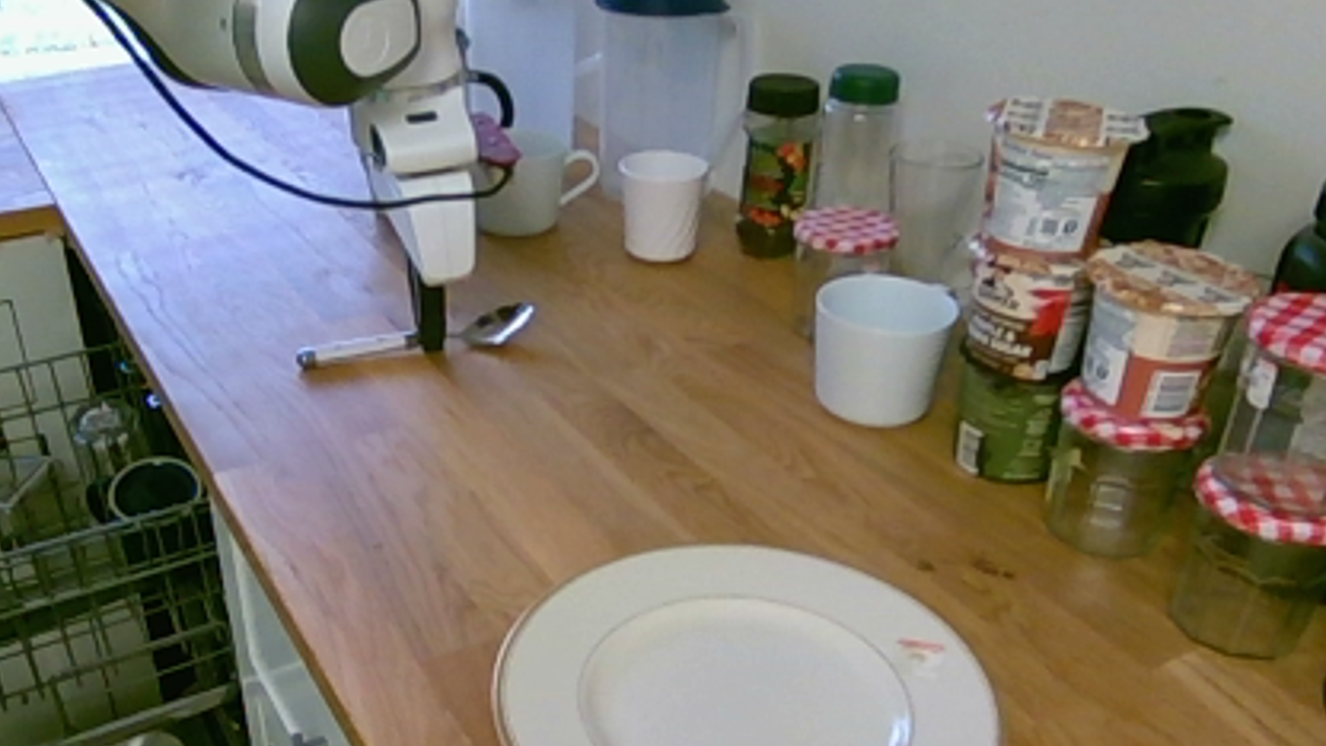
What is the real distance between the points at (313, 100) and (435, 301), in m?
0.227
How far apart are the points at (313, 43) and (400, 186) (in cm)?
12.1
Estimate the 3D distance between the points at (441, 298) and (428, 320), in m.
0.023
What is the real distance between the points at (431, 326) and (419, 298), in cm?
3.1
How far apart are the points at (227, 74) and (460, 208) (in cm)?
17.2
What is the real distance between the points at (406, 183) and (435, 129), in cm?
4.2
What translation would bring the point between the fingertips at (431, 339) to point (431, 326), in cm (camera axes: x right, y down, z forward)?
0.2, -0.8, -2.0
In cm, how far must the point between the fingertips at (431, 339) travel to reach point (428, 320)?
2.8
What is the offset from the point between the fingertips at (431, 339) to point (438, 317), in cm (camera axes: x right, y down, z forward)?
0.7, -1.5, -2.5
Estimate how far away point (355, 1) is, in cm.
74.0
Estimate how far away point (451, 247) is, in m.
0.850
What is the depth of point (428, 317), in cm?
97.1
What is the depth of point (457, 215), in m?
0.841
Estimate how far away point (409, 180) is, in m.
0.835
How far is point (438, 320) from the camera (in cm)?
97.6
